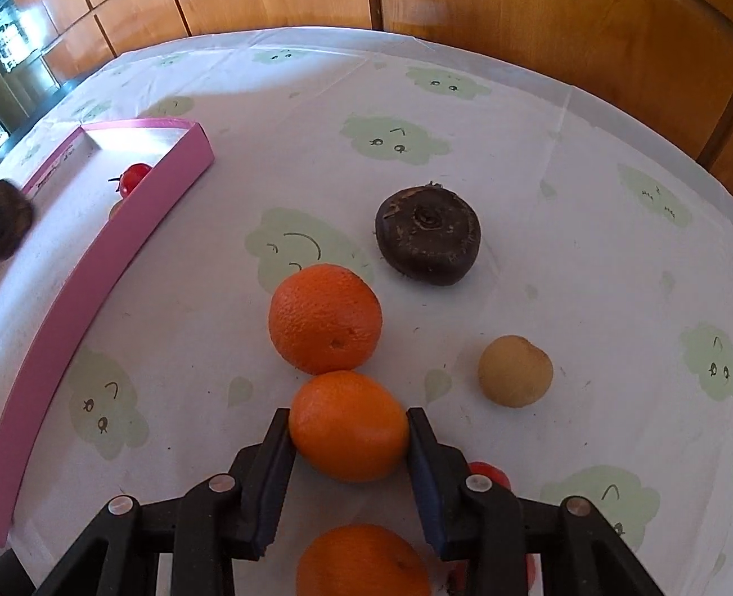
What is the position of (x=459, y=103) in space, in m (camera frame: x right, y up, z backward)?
(0.067, 0.140, -0.214)

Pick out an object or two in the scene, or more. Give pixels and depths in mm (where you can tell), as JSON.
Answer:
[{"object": "red tomato", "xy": [491, 476]}, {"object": "tan fruit", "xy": [515, 370], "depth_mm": 107}]

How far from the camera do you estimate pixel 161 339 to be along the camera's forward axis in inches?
5.52

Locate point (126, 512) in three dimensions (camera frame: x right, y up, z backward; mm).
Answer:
(-55, -49, -54)

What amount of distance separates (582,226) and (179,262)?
0.216m

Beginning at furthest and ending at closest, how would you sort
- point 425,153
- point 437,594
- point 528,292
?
point 425,153
point 528,292
point 437,594

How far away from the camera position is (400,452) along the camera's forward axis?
0.321 ft

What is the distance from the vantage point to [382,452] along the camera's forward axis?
9.4 cm

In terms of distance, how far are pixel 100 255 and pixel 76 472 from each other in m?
0.111

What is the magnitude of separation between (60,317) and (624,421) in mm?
267

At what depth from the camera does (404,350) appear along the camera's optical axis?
13.4cm

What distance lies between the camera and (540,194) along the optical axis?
17.1 centimetres

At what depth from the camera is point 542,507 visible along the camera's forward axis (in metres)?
0.067

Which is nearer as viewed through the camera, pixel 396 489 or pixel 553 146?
pixel 396 489

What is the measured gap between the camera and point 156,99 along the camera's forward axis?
0.877 ft

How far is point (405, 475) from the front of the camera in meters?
0.111

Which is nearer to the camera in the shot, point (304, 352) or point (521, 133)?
point (304, 352)

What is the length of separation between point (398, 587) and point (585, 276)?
0.154m
